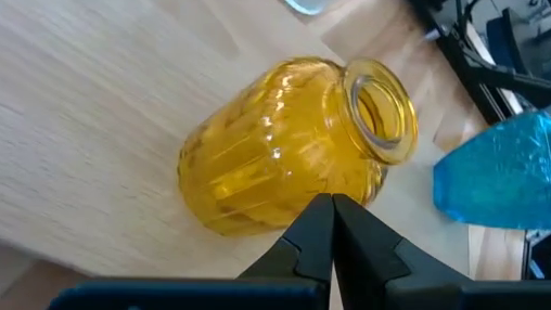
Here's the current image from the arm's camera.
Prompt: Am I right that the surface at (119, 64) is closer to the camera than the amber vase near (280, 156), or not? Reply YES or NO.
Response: NO

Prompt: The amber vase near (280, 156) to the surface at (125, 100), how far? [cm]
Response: 9

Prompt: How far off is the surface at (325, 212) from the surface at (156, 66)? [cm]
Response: 13

